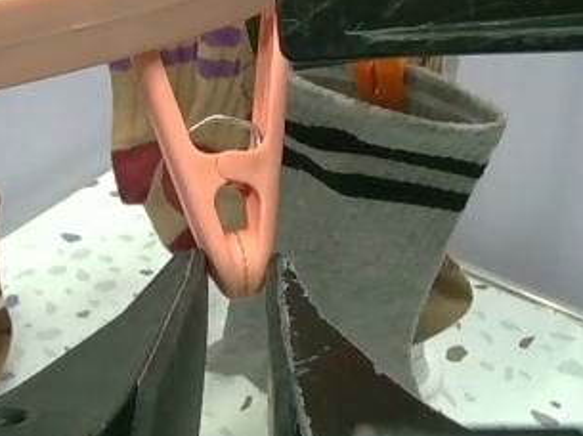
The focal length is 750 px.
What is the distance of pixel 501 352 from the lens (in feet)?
1.943

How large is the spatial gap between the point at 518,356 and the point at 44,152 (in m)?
0.482

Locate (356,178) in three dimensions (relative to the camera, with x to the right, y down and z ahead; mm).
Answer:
(16, -10, 191)

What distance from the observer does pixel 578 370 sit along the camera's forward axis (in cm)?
57.9

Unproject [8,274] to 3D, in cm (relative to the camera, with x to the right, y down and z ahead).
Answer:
(-25.0, 4.9, 65.8)

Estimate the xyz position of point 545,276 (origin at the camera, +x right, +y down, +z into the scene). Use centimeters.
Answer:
(22.8, 5.1, 68.0)

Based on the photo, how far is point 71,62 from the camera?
0.425 feet

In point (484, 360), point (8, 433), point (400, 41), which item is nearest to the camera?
point (8, 433)

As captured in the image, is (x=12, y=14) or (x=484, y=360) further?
(x=484, y=360)

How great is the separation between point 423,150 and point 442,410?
40.1cm

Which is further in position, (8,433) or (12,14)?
(12,14)

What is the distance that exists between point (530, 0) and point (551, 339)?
54.6 centimetres

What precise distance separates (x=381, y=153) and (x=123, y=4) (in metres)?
0.082

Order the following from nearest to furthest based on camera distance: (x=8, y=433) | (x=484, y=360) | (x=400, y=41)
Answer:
(x=8, y=433) < (x=400, y=41) < (x=484, y=360)

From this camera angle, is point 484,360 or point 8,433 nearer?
point 8,433

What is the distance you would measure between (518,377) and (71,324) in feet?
1.158

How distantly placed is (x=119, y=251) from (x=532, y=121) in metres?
0.379

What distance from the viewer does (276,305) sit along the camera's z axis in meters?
0.117

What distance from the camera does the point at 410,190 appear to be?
0.193 metres

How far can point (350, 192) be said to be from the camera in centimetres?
19.3

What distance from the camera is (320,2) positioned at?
11.3 cm

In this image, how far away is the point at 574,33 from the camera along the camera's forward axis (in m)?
0.097

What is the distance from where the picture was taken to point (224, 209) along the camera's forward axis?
0.478 feet
